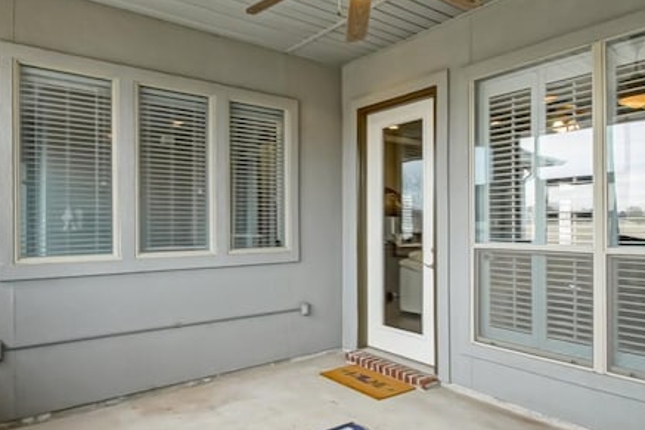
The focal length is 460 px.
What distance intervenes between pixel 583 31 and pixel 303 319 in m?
3.33

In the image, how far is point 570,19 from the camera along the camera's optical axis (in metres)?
3.20

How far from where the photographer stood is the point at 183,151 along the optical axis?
3931 millimetres

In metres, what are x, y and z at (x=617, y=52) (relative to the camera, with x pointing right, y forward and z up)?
(1.86, 3.01, 1.03)

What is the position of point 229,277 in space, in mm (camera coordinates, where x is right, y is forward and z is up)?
(-842, 4146, -557)

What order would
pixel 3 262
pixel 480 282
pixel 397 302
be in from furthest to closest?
pixel 397 302 → pixel 480 282 → pixel 3 262

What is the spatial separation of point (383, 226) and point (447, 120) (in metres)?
1.24

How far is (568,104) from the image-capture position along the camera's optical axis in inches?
128

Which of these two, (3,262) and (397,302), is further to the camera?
(397,302)

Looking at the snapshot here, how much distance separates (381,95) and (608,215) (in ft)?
7.38

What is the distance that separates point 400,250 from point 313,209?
96 centimetres

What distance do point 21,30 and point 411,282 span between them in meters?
3.75

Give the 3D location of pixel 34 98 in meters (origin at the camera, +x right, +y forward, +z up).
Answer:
(-2.06, 3.20, 0.83)

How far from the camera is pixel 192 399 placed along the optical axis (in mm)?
3554

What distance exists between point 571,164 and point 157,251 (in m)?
3.16

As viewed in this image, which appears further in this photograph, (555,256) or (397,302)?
(397,302)

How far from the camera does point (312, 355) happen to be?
4.71 meters

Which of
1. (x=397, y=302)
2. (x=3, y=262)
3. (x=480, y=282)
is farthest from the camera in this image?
(x=397, y=302)

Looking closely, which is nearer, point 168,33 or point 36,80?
point 36,80

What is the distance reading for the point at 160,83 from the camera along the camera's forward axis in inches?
147

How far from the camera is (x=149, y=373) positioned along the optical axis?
12.0 ft

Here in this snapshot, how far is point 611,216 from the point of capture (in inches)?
119

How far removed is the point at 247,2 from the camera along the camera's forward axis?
11.5ft
